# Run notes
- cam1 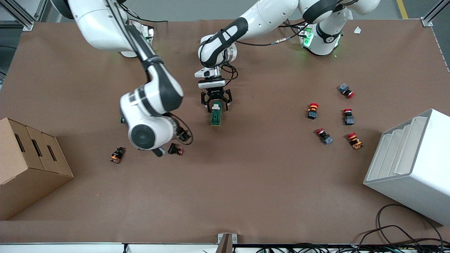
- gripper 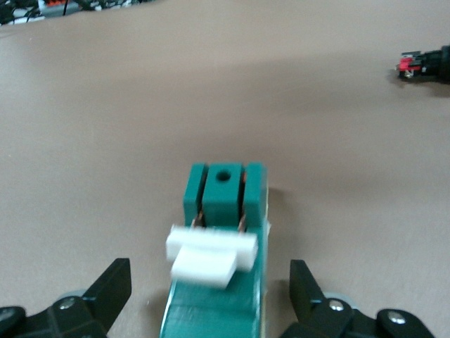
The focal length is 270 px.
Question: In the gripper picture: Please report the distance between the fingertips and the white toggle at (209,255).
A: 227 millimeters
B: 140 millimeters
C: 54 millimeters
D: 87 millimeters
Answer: C

